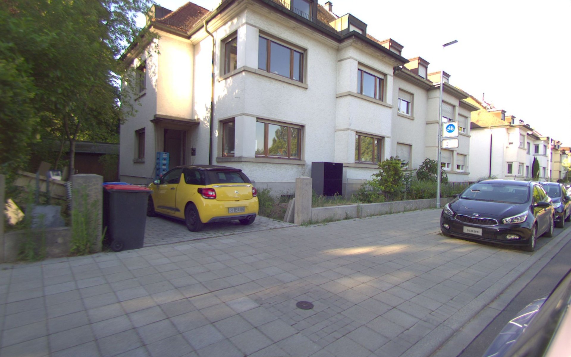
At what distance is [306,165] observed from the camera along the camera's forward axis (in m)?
12.1

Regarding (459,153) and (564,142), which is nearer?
(459,153)

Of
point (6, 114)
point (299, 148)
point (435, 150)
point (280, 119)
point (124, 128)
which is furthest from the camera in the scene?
point (435, 150)

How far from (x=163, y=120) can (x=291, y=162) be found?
222 inches

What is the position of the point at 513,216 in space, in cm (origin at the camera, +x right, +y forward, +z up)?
(478, 609, -82)

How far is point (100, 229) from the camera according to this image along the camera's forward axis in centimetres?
560

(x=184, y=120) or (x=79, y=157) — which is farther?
(x=79, y=157)

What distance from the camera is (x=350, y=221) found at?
8287 mm

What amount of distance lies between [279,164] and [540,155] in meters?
46.8

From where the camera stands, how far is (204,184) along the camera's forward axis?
254 inches

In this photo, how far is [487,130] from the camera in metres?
32.7

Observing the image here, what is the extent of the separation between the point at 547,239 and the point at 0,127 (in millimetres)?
11291

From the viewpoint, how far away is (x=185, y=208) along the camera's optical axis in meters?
6.84

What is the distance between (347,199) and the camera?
10.4 metres

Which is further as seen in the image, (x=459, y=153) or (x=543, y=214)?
(x=459, y=153)

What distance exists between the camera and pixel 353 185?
12928 mm

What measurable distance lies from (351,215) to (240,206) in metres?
4.01

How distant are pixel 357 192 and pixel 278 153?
3.36 metres

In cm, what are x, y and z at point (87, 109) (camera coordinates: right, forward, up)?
(-532, 811, 173)

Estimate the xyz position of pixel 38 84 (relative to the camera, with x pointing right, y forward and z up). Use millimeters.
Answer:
(-4809, 5844, 1733)

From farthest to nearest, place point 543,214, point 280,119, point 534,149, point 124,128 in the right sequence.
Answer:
point 534,149 > point 124,128 > point 280,119 > point 543,214

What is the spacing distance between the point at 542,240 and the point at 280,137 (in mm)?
11193

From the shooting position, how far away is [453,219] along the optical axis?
669cm
